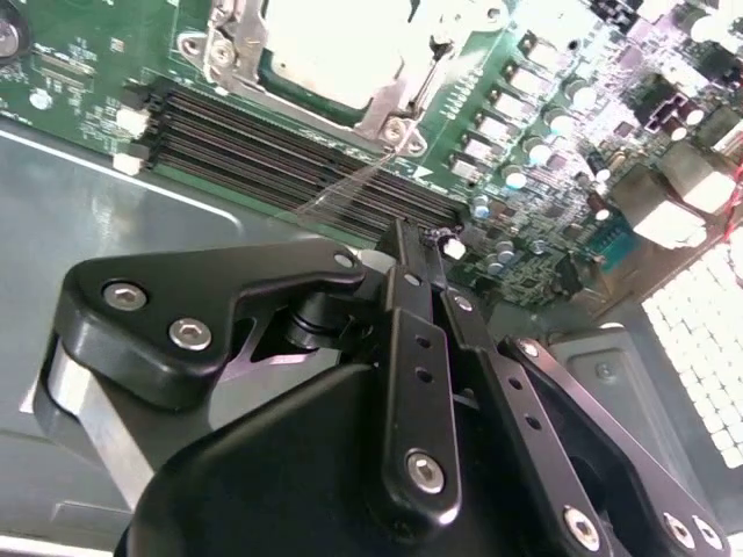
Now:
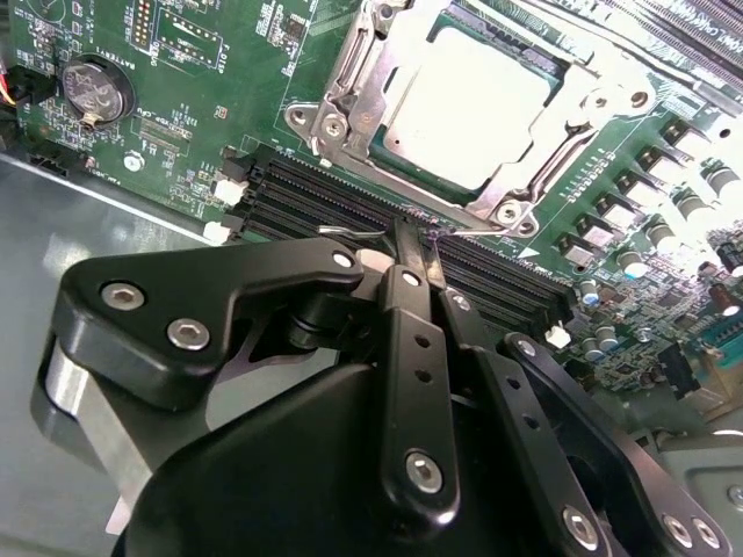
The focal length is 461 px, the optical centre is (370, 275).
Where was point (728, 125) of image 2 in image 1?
[574, 37]
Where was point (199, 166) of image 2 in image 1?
[105, 102]
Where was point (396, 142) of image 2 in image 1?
[282, 65]
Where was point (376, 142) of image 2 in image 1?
[264, 67]
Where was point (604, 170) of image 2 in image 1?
[475, 85]
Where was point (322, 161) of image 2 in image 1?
[217, 90]
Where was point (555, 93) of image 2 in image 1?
[415, 9]
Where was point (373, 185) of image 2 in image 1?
[270, 112]
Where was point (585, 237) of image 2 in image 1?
[467, 151]
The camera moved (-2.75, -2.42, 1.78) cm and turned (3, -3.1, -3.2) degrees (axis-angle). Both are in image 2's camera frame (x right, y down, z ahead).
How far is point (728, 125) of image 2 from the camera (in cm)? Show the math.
In image 1: (574, 37)
Lens distortion: small
Without the rotation = (574, 37) rotated by (-3, 3.1, 3.2) degrees = (612, 73)
Disparity in x = 612 - 728 = -116 px
Pixels from centre = 612 - 370 = 242 px
Depth = (focal length * move right - pixels from centre * move ahead) / disparity = (461 * (-2.75) - 242 * 1.78) / (-116) = (-1267.75 - 430.76) / (-116) = -1698.51 / (-116) = 14.6 cm
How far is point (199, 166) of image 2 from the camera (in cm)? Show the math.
In image 1: (105, 102)
Lens distortion: small
Without the rotation = (105, 102) rotated by (-3, 3.1, 3.2) degrees = (150, 120)
Disparity in x = 150 - 199 = -49 px
Pixels from centre = 150 - 370 = -220 px
Depth = (focal length * move right - pixels from centre * move ahead) / disparity = (461 * (-2.75) - (-220) * 1.78) / (-49) = (-1267.75 - (-391.6)) / (-49) = -876.15 / (-49) = 17.9 cm
